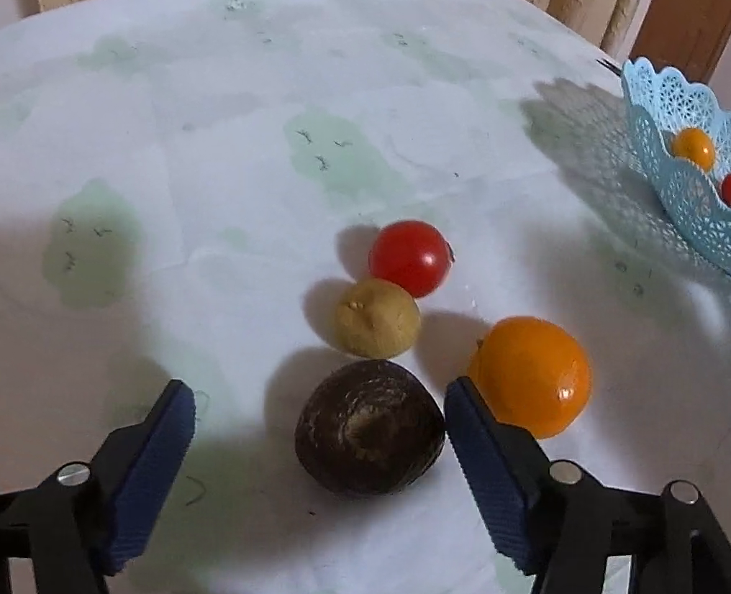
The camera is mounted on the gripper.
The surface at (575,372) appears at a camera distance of 12.3 centimetres.
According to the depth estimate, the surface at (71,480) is 6.5 centimetres from the camera.
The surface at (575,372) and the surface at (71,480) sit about 13.3 centimetres from each other.
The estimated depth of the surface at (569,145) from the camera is 24.9 centimetres.
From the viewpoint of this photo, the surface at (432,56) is 28.9 centimetres away.
